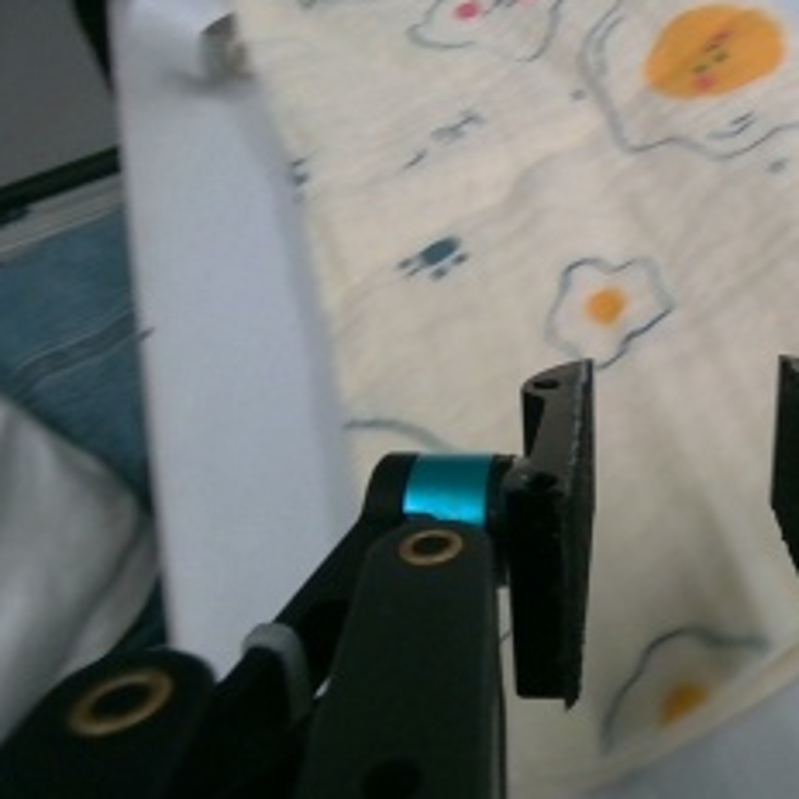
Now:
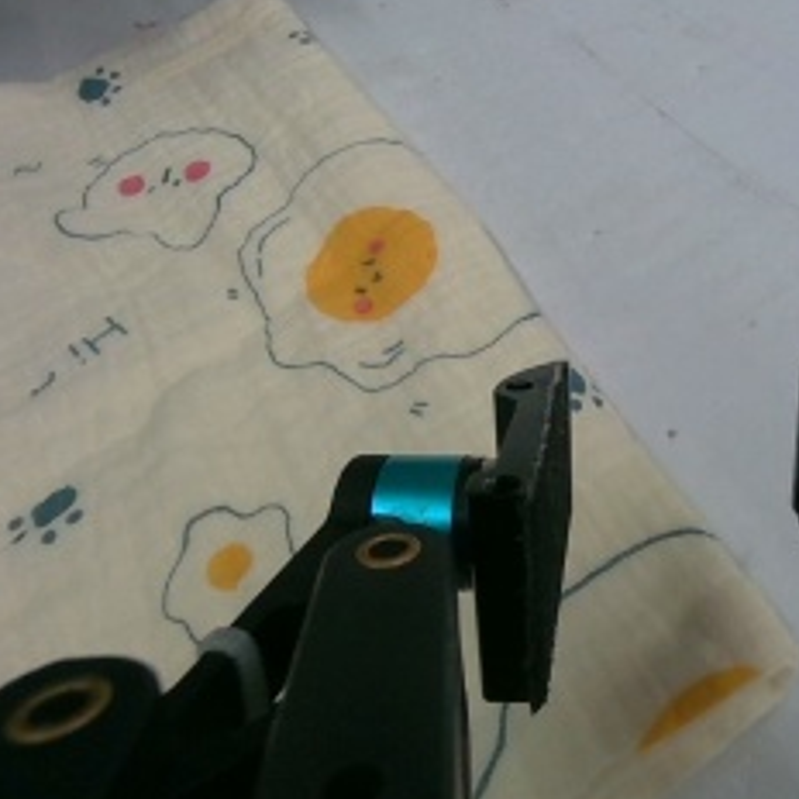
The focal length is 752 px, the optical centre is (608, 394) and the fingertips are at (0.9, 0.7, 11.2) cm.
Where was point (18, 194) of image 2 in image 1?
[371, 14]
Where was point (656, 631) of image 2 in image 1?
out of view
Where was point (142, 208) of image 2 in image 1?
[480, 28]
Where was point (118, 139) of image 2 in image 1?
out of view
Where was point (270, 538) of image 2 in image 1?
[638, 287]
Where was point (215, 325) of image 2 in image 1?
[563, 120]
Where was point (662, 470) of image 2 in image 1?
out of view
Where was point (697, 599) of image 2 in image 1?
out of view
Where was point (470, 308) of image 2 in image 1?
out of view
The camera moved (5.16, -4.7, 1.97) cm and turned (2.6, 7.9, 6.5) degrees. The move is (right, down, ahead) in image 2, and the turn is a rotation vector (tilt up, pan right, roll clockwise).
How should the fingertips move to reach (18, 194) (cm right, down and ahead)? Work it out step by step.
Match in image 1: (371, 14)
Lens distortion: small
Corrected for the turn = (371, 14) rotated by (-2.6, -7.9, -6.5) degrees = (216, 71)
Parallax in x = 216 − 18 = 198 px
Pixels from centre = 216 − 608 = -392 px
Depth = (focal length × move right − pixels from centre × move ahead) ÷ parallax = (752 × 5.16 − (-392) × 1.97) ÷ 198 = (3880.32 − (-772.24)) ÷ 198 = 4652.56 ÷ 198 = 23.5 cm
Right of the camera ≈ -18.7 cm
Down from the camera ≈ -6.3 cm
From the fingertips = (right, down, depth) − fingertips = (-18.7, -6.3, 23.5) − (0.9, 0.7, 11.2) = (-19.6, -7.0, 12.3) cm
Between the fingers? no
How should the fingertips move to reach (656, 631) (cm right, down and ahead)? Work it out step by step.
Match in image 1: out of view, so can't triangulate
Estimated depth ≈ 13.9 cm
Right of the camera = (x − centre x) × depth ÷ focal length = (656 − 608) × 13.9 ÷ 752 = 0.9 cm
Down from the camera = (y − centre y) × depth ÷ focal length = (631 − 394) × 13.9 ÷ 752 = 4.4 cm
From the fingertips = (right, down, depth) − fingertips = (0.9, 4.4, 13.9) − (0.9, 0.7, 11.2) = (0.0, 3.7, 2.7) cm
Between the fingers? no
